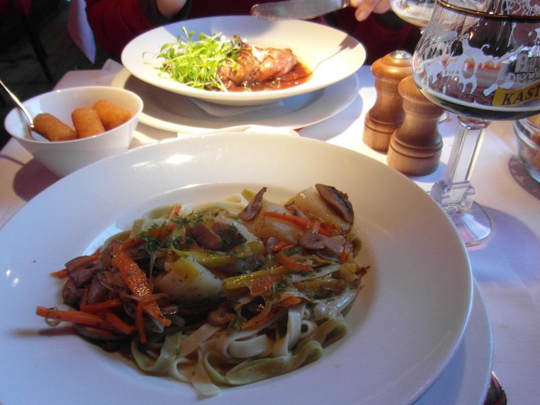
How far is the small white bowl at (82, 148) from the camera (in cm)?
43.2
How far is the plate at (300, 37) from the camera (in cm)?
58.0
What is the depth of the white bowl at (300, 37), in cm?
58.0
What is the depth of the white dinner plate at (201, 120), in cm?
59.2
